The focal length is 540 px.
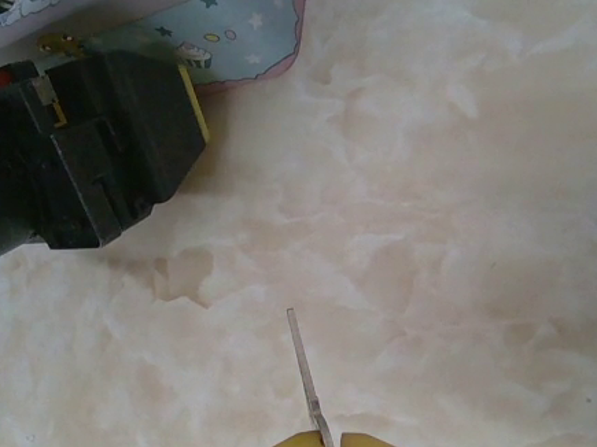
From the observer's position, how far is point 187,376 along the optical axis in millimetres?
233

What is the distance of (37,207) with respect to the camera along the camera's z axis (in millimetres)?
199

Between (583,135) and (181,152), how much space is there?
0.494 ft

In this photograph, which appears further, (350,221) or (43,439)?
(43,439)

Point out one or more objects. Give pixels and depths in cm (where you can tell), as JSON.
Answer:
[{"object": "key", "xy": [306, 376]}, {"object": "table", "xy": [545, 200], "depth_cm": 16.9}]

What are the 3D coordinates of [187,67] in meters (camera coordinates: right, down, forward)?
(-0.047, -0.066, 0.237)

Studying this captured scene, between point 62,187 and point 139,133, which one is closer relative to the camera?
point 62,187

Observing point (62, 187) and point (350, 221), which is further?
point (350, 221)

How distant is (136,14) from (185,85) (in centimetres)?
3.8

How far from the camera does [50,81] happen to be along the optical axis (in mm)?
191

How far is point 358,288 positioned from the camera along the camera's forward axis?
19.8 centimetres

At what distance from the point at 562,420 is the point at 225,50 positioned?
7.17 inches

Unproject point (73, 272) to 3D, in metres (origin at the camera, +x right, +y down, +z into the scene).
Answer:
(-0.124, 0.027, 0.303)

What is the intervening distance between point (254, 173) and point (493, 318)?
12.5cm

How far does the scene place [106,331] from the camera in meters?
0.27

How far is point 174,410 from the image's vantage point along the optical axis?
23.2 cm

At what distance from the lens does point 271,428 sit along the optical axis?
0.662 ft

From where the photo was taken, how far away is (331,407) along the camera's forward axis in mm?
190
